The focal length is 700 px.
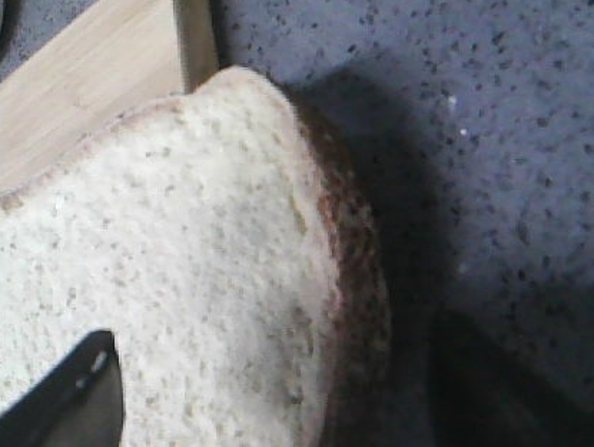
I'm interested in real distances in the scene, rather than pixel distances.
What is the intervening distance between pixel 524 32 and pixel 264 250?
73mm

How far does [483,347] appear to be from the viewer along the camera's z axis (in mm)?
103

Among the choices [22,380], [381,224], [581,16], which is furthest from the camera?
[22,380]

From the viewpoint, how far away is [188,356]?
0.152 metres

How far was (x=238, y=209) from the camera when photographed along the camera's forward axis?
151 millimetres

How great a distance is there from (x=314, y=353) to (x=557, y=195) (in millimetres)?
57

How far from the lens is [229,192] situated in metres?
0.154

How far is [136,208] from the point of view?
0.173 metres

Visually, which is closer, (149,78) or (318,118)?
(318,118)

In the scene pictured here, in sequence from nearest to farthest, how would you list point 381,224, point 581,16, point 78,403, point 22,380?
point 78,403 → point 581,16 → point 381,224 → point 22,380

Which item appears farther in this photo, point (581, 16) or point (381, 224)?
point (381, 224)

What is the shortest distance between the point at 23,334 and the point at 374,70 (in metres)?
0.118

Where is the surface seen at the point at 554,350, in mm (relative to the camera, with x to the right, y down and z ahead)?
(48, 24, 137)

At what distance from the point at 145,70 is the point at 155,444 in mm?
110

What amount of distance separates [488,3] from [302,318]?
3.28 inches

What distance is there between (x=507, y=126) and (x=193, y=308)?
78 millimetres

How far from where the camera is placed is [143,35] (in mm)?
213

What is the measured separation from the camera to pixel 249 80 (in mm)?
155

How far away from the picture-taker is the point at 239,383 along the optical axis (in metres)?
0.142

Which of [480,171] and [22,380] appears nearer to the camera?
[480,171]

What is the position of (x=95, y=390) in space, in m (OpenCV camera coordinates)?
(-0.028, 0.023, 0.099)

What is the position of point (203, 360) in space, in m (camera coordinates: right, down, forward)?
(-0.020, 0.029, 0.149)

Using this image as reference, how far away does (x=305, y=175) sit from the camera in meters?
0.141
